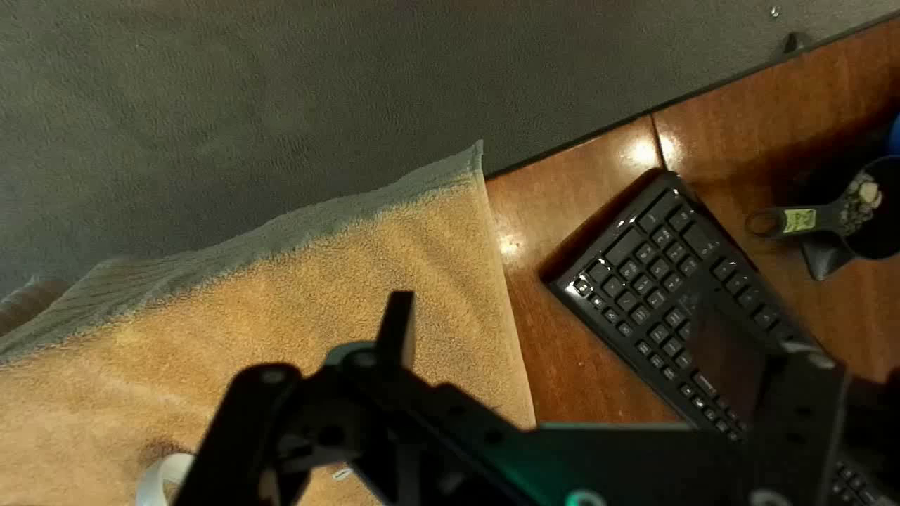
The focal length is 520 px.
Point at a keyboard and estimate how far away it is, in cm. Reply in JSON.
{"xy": [664, 258], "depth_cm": 42.6}
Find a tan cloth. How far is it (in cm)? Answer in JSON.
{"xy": [110, 396], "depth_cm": 41.3}
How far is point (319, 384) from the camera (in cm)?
11.3
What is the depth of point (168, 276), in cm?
40.6
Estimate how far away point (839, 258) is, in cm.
43.2
